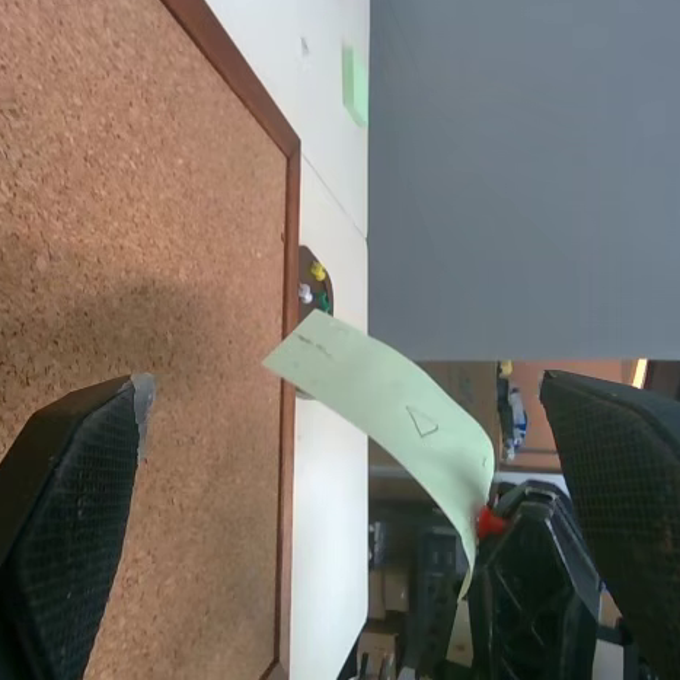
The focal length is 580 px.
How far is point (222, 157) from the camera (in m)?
0.23
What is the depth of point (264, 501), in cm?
27.5
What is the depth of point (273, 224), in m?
0.29
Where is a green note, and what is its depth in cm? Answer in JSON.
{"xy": [388, 404], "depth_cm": 13.9}
